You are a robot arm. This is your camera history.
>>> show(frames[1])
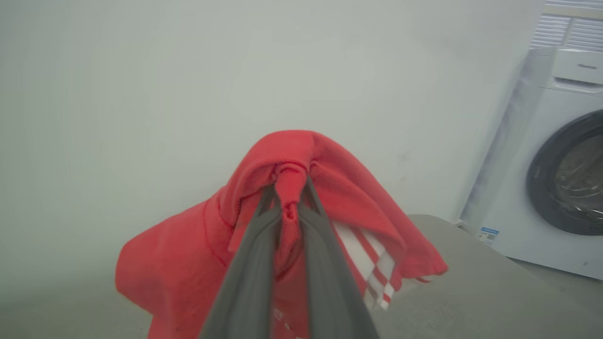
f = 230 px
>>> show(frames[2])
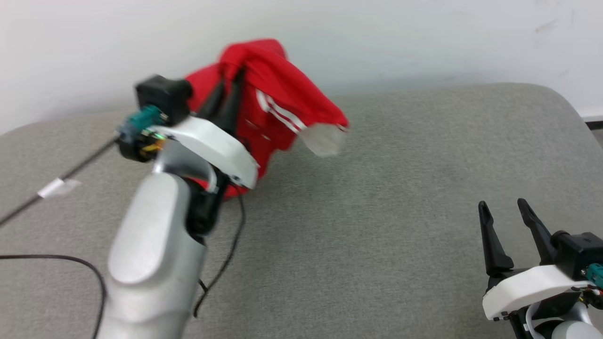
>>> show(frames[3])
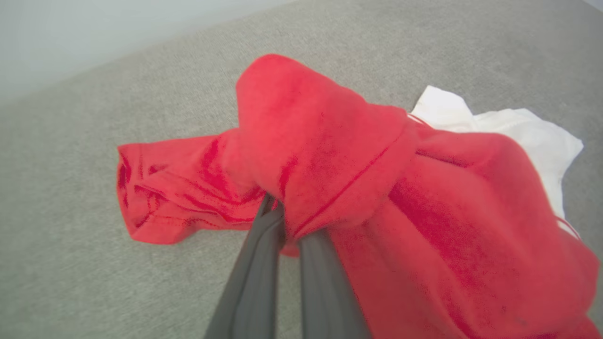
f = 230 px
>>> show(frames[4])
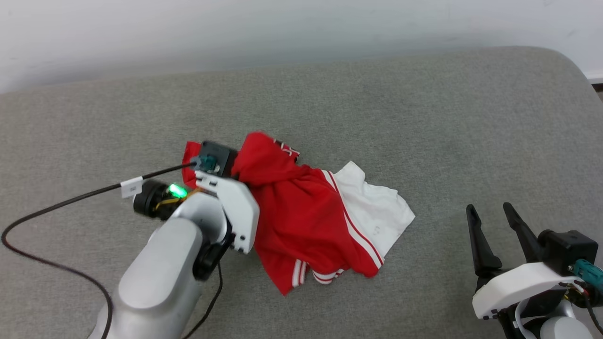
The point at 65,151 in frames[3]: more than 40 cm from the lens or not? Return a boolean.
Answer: False
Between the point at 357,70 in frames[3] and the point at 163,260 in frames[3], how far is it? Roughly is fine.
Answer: Looks like 23 cm.
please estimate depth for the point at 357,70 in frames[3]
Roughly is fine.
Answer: Roughly 23 cm.
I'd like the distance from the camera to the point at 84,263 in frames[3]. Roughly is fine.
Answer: Looks like 15 cm.
